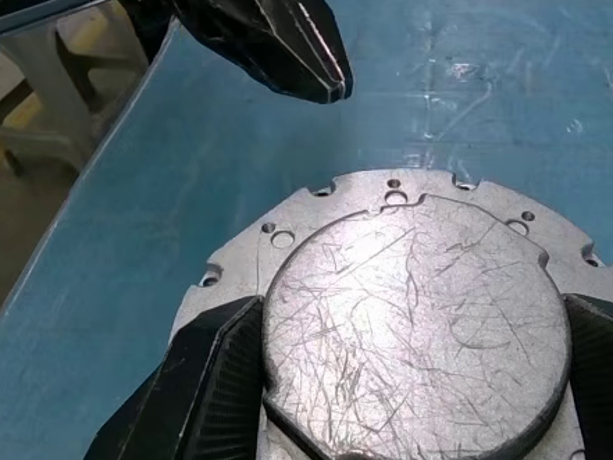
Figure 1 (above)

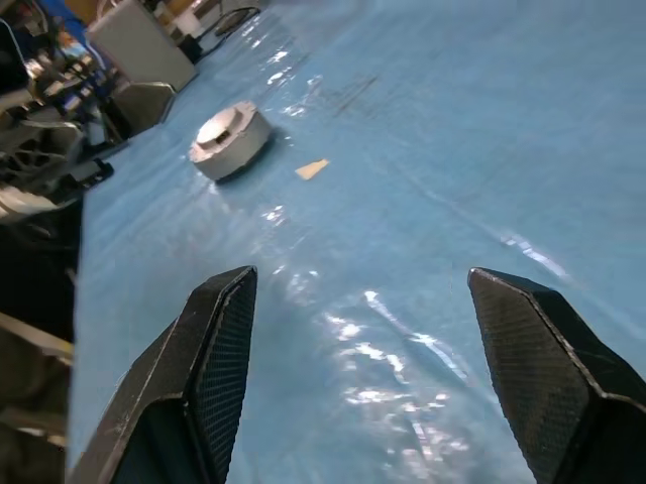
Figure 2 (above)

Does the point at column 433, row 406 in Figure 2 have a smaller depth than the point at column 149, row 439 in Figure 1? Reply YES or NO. NO
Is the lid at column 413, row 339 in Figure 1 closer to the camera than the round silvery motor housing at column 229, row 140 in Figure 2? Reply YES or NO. YES
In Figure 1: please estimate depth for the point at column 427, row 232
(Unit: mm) 105 mm
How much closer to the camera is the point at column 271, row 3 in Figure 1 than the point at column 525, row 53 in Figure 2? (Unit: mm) 161 mm
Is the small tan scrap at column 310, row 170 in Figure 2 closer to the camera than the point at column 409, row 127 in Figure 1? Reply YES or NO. NO
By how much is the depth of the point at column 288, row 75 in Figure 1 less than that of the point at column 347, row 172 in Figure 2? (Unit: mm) 175 mm
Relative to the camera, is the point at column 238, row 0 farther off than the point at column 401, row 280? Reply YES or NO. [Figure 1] YES
